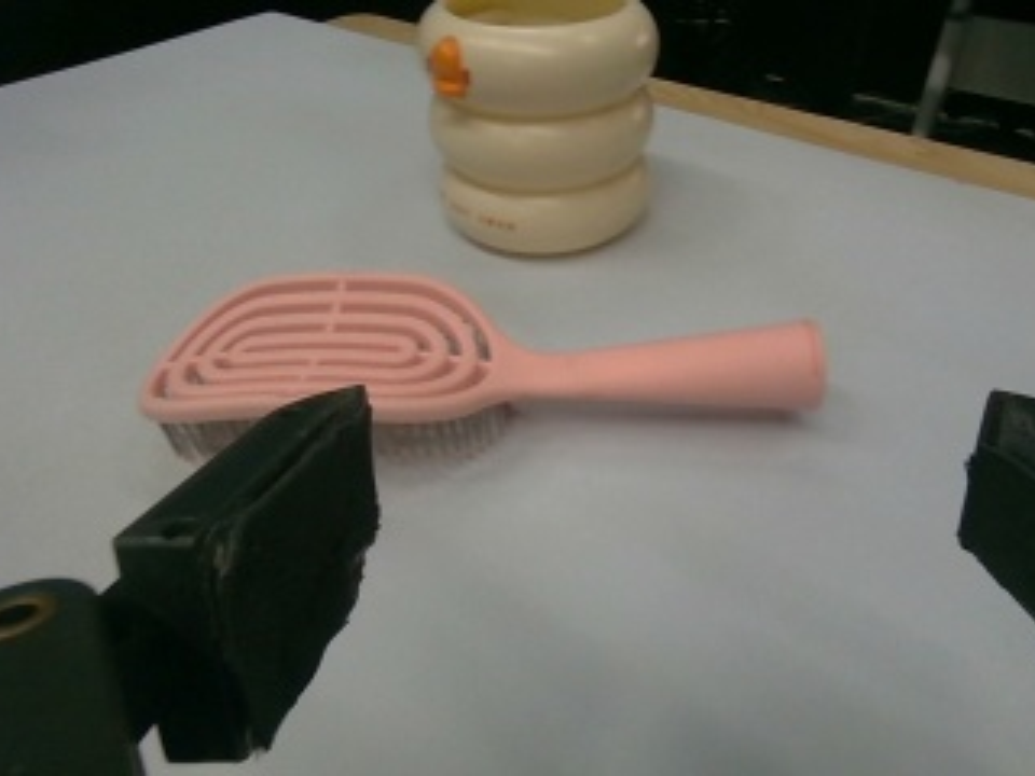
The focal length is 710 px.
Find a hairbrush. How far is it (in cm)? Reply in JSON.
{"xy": [447, 363], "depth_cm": 23.4}
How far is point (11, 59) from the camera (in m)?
0.584
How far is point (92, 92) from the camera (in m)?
0.489
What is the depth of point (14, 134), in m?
0.437
